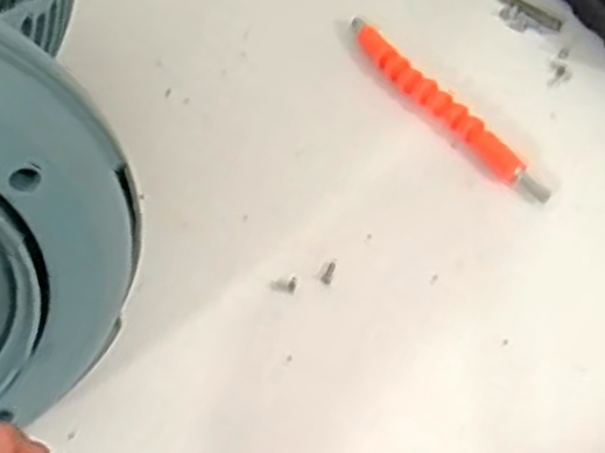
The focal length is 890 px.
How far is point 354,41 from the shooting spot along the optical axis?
53.4cm

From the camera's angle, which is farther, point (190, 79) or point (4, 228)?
point (190, 79)

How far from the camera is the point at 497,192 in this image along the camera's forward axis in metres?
0.462

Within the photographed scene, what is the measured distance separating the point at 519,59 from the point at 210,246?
213mm

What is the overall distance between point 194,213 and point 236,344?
81 millimetres

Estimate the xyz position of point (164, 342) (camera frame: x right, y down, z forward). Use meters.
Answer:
(-0.064, 0.055, 0.437)

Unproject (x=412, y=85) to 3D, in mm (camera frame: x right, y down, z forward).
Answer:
(62, -81, 505)

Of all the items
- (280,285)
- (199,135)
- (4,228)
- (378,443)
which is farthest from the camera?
(199,135)

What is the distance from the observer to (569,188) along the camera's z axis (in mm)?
458

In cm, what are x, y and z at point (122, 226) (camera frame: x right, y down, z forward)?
(-6.7, 0.0, 35.0)

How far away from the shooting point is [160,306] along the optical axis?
1.468 ft

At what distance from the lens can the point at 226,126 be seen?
51.6 cm

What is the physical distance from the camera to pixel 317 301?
0.443 meters

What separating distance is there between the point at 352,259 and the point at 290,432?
0.308 ft

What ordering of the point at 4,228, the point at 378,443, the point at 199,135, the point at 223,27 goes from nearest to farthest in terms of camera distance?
1. the point at 4,228
2. the point at 378,443
3. the point at 199,135
4. the point at 223,27

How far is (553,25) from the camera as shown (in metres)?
0.529

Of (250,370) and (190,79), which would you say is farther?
(190,79)

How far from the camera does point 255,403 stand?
16.40 inches

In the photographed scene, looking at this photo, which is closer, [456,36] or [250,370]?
[250,370]

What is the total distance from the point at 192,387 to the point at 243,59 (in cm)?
21.5

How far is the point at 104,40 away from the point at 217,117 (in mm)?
92

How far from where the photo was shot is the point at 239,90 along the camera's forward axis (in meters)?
0.533

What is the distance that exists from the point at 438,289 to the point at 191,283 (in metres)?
0.122
